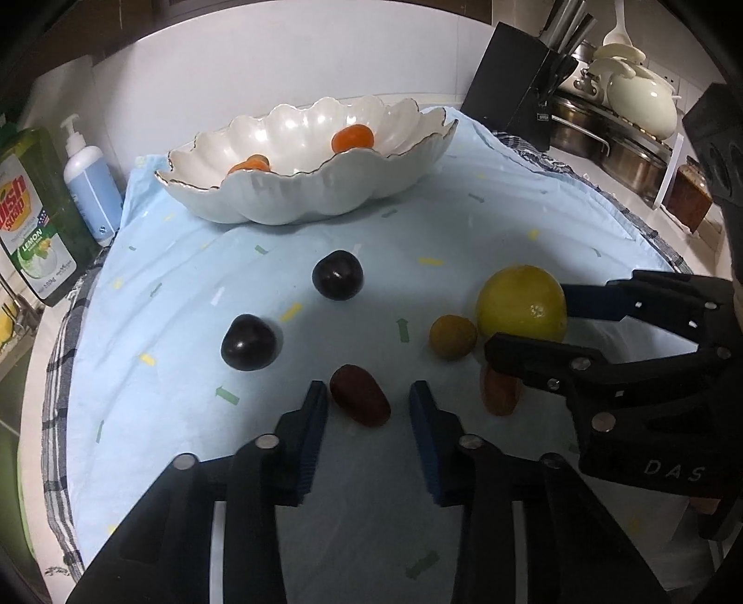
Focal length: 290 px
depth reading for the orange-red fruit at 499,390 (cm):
11.7
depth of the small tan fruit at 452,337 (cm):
13.0
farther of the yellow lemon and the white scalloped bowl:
white scalloped bowl
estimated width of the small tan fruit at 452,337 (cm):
2.4
